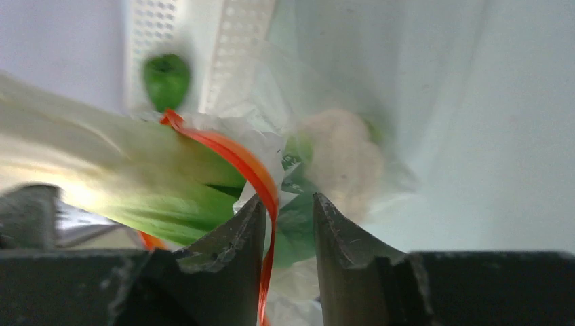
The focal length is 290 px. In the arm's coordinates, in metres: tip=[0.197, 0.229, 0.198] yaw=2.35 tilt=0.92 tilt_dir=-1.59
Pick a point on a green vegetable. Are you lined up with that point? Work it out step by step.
Green vegetable: pixel (166, 69)
Where the gripper would land if it went straight down: (417, 144)
Offset right in the image ~ -0.378 m
Offset up in the image ~ 0.077 m
Image right, in the arm's axes = (cos(yaw), sin(yaw)) = (cos(2.35), sin(2.35)) = (-0.703, 0.711)
Image up, in the arm's axes = (-sin(yaw), cos(yaw)) = (-0.711, -0.703)
Move = offset right * image right + offset up * image up = -0.378 * (-0.703, 0.711) + 0.077 * (-0.711, -0.703) = (0.211, -0.323) m
Goal = tip + move = (0.197, 0.229) + (0.211, -0.323) = (0.408, -0.094) m
Distance to move = sqrt(0.211**2 + (-0.323)**2) = 0.386 m
Lined up (within 0.02 m)? 0.386 >= 0.02, so no
